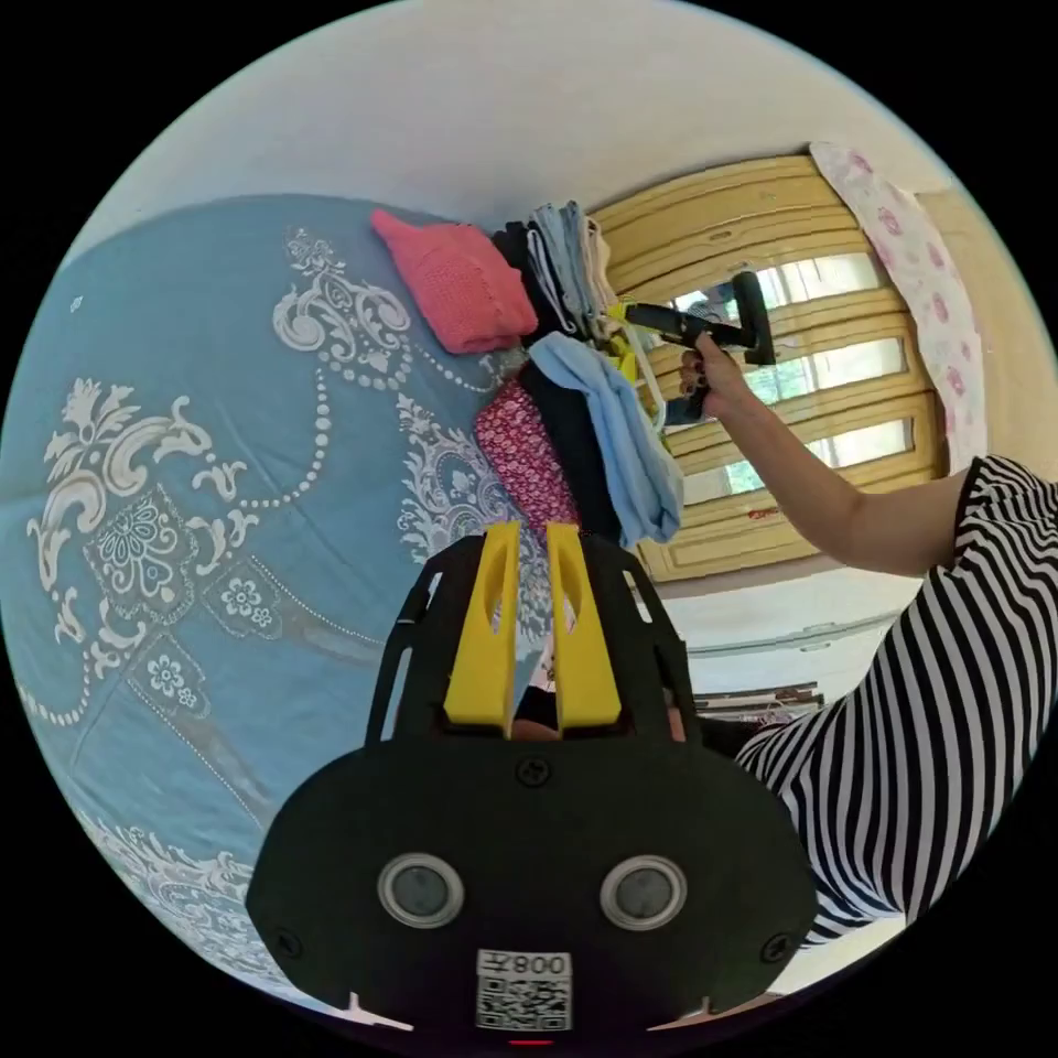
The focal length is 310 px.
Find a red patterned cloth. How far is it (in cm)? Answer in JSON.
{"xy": [513, 435], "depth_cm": 46.7}
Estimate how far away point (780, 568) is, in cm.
144.2
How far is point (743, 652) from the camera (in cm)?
178.4
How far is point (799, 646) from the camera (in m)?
1.540
